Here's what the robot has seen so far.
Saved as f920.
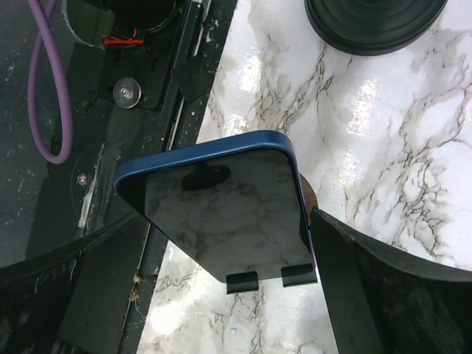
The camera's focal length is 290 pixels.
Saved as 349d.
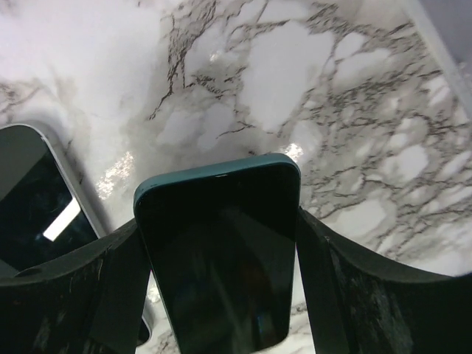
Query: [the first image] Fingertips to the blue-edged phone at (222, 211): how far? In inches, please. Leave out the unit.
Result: 0.9
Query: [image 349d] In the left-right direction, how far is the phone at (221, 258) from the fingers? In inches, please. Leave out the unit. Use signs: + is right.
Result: -0.1
